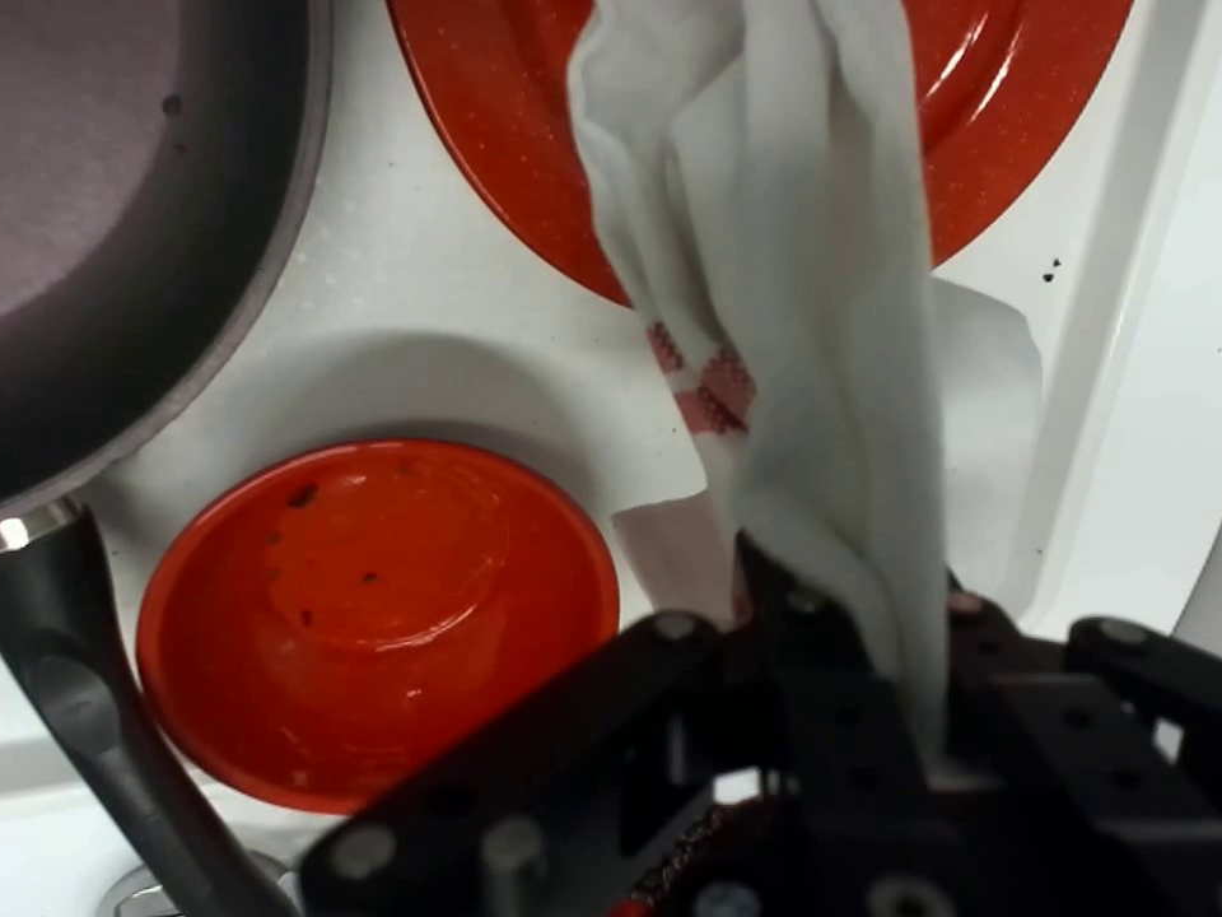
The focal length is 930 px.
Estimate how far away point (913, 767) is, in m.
0.090
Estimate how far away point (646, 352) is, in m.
0.367
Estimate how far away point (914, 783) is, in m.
0.088
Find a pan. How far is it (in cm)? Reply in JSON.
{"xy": [83, 135], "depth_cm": 27.1}
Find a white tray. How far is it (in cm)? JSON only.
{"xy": [416, 297], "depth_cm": 33.3}
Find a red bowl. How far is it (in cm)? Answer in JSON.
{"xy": [382, 590], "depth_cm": 38.2}
